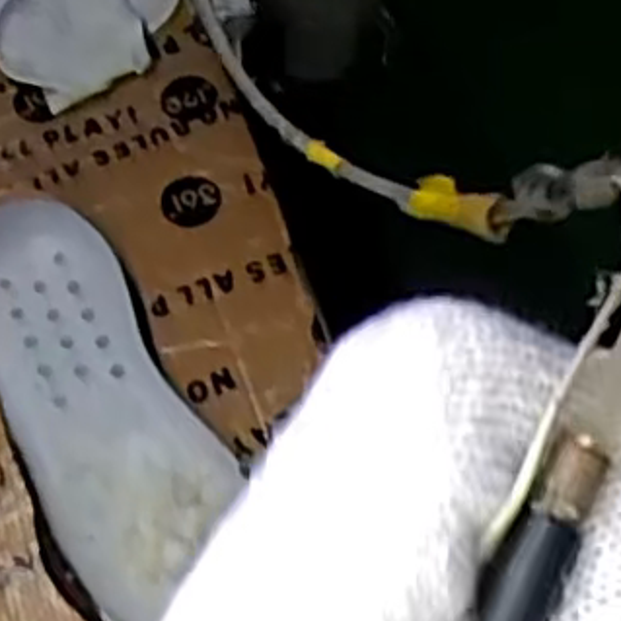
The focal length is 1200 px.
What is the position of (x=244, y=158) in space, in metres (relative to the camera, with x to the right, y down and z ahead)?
(-0.037, -0.086, 0.676)

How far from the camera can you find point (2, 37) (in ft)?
2.239

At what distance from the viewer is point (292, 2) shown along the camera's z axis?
80.9 centimetres

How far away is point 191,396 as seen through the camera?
62.3 cm

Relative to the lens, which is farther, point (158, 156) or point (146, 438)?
point (158, 156)

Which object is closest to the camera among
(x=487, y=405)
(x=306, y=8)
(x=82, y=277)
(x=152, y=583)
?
(x=487, y=405)

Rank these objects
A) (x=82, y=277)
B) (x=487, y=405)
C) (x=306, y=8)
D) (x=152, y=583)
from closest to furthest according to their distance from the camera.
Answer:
(x=487, y=405) → (x=152, y=583) → (x=82, y=277) → (x=306, y=8)

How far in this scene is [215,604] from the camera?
190 millimetres

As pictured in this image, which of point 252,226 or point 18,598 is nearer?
point 18,598

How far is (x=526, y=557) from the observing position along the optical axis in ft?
0.536

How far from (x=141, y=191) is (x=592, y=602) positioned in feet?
1.725

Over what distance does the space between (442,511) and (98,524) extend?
17.21 inches

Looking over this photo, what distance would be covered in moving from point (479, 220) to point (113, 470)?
23.8 centimetres

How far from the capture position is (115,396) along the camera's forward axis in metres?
0.599

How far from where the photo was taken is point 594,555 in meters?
0.169

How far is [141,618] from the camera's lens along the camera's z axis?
549 mm

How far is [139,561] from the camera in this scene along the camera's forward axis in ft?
1.845

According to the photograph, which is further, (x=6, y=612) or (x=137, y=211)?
(x=137, y=211)

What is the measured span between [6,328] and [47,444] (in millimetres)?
64

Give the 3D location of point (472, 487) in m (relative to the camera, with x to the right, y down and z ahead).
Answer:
(0.021, 0.023, 0.159)

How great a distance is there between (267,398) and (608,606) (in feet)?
1.507

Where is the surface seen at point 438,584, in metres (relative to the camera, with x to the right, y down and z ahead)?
(0.016, 0.035, 0.156)

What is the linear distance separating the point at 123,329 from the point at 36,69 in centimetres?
17.2
